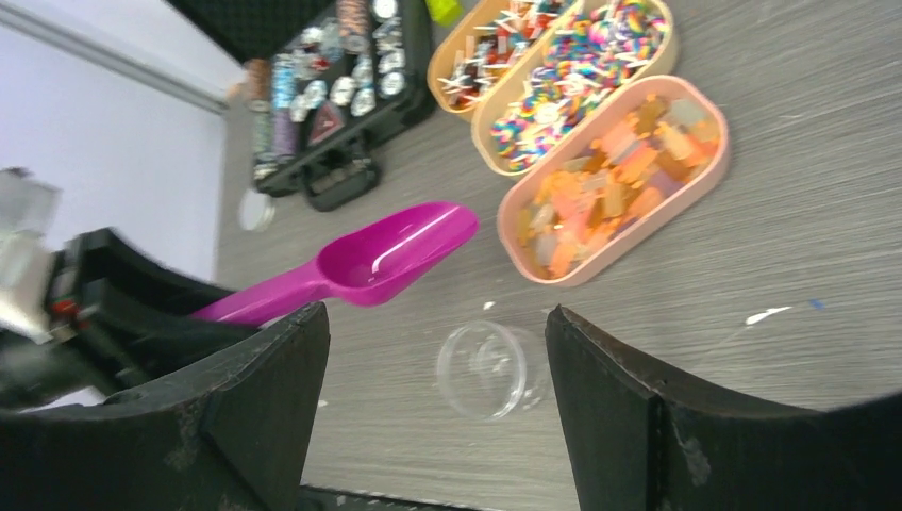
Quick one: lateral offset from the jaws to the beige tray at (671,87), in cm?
Right by 17.8 cm.
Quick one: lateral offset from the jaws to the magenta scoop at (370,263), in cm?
Left by 5.3 cm.
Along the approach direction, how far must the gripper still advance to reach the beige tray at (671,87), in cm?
24.5 cm.
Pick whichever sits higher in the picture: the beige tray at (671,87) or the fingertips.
The beige tray at (671,87).
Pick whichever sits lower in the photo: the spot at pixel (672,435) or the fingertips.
The spot at pixel (672,435).
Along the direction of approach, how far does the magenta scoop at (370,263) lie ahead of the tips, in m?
0.139 m.
